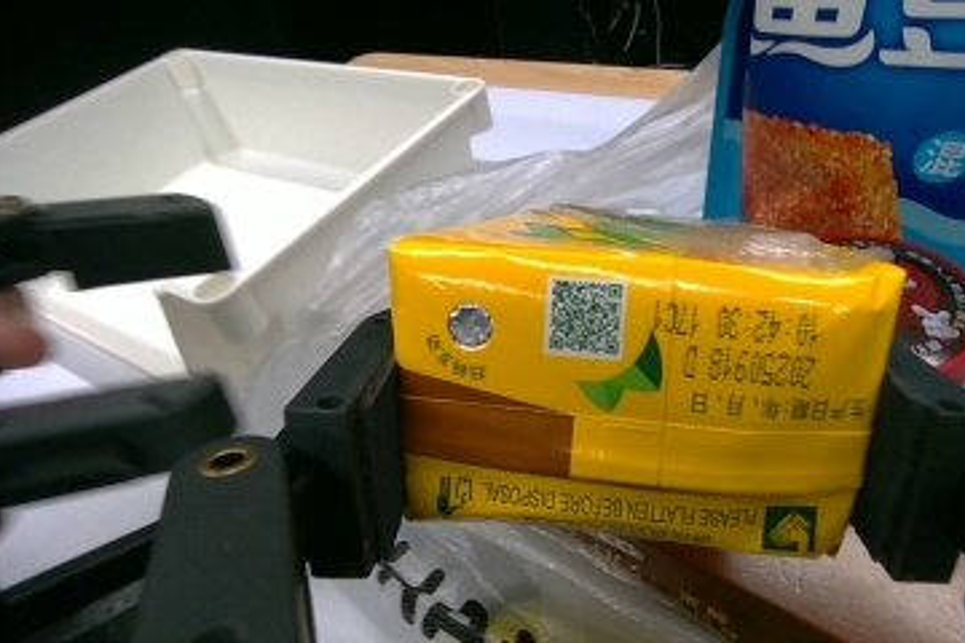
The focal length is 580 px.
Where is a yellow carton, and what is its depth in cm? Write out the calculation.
Position in the image: (641, 354)
Edge pixels: (398, 351), (875, 400)
Apparent span = √((875 − 398)² + (400 − 351)²) = 480 px
Real span ≈ 6.5 cm
Distance = focal length × real span ÷ apparent span = 580 × 6.5 ÷ 480 = 7.9 cm
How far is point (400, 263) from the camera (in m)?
0.078
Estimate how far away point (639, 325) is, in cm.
7.5
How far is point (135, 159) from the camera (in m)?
0.431
